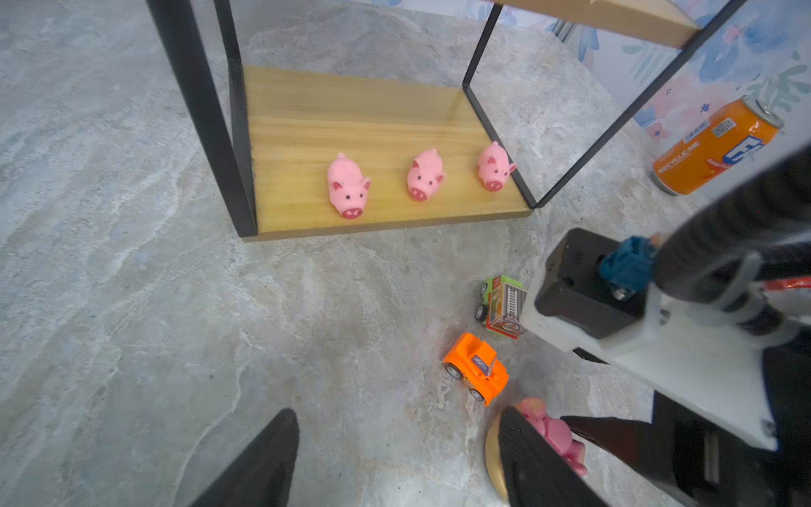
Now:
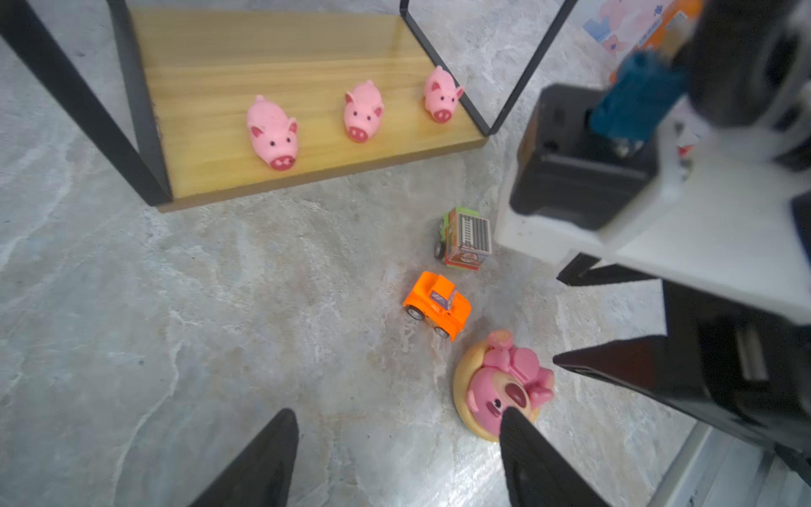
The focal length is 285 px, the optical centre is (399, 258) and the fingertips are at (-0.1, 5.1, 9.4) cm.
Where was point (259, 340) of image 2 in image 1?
[312, 373]
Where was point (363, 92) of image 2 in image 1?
[428, 159]
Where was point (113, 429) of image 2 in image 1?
[181, 435]
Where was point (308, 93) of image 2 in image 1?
[376, 151]
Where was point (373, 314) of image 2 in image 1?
[414, 365]
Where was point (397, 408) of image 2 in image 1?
[428, 464]
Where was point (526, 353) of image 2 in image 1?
[559, 426]
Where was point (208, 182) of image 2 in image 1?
[287, 221]
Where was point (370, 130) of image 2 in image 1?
[429, 193]
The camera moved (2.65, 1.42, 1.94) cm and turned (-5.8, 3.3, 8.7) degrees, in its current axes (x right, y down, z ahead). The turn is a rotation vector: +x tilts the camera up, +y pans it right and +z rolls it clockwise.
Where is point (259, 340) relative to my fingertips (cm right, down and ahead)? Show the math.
Same point in image 1: (312, 373)
Lens distortion: small
Without the rotation = (312, 373) rotated by (5.8, -3.3, -8.7) degrees = (313, 355)
Parallax in x = 313 − 259 = 54 px
Pixels from centre = 313 − 399 = -86 px
Depth = (focal length × move right − pixels from centre × move ahead) / parallax = (285 × 2.65 − (-86) × 1.94) / 54 = (755.25 − (-166.84)) / 54 = 922.09 / 54 = 17.1 cm
Right of the camera ≈ -8.4 cm
Down from the camera ≈ 4.6 cm
Offset = (right, down, depth) − fingertips = (-8.4, 4.6, 17.1) − (-0.1, 5.1, 9.4) = (-8.3, -0.5, 7.7) cm
Between the fingers? no
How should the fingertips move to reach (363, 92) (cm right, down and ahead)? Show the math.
Same point in image 1: (428, 159)
Lens distortion: small, but non-square pixels can throw off triangulation
Depth ≈ 23.4 cm
Right of the camera ≈ -2.9 cm
Down from the camera ≈ -12.8 cm
Offset = (right, down, depth) − fingertips = (-2.9, -12.8, 23.4) − (-0.1, 5.1, 9.4) = (-2.8, -17.9, 14.0) cm
Between the fingers? no
